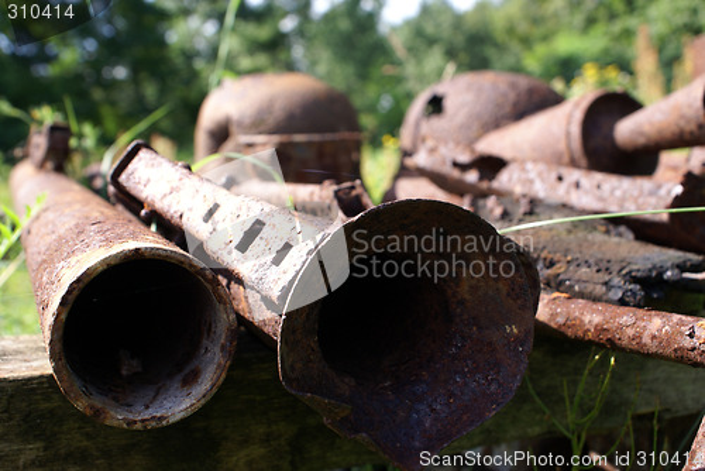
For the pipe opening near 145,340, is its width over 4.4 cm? yes
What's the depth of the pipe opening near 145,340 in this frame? 50.6 cm
